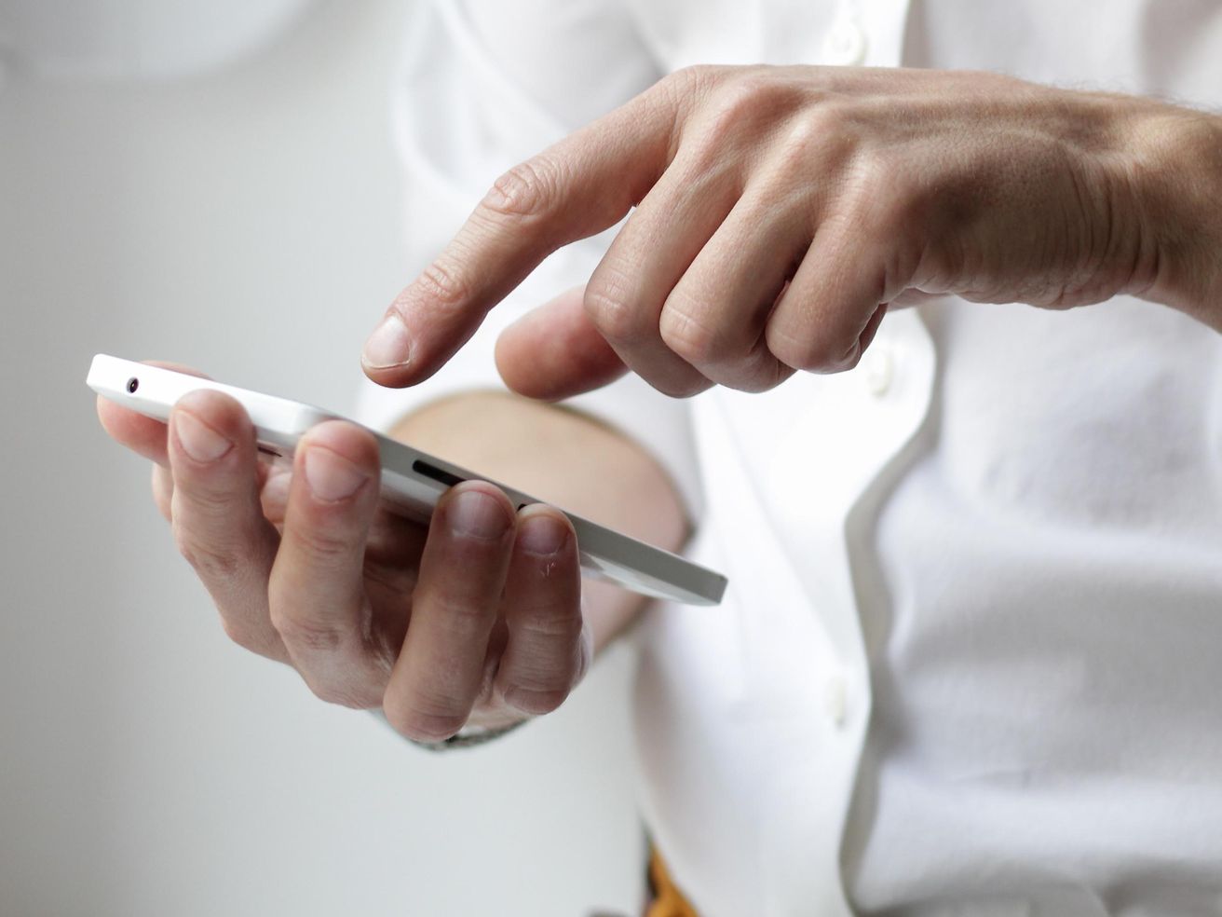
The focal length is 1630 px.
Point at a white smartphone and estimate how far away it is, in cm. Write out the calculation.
Pixel: (408, 476)
Edge pixels: (95, 363), (721, 593)
Size in the image = sqrt((721 - 95)**2 + (593 - 363)**2) = 667 px
Real size ~ 13.5 cm
Distance = focal length * real size / size in the image = 1630 * 13.5 / 667 = 33.0 cm
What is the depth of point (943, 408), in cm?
46.7
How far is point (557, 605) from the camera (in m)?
0.35
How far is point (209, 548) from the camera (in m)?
0.35
